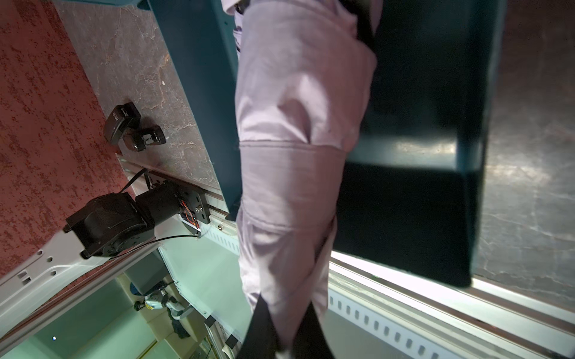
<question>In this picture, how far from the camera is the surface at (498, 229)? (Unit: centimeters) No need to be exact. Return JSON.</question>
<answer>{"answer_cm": 13}</answer>
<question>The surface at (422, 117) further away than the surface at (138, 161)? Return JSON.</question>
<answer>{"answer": false}</answer>
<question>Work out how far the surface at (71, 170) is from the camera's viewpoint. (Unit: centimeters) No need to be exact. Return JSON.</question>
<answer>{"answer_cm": 51}</answer>
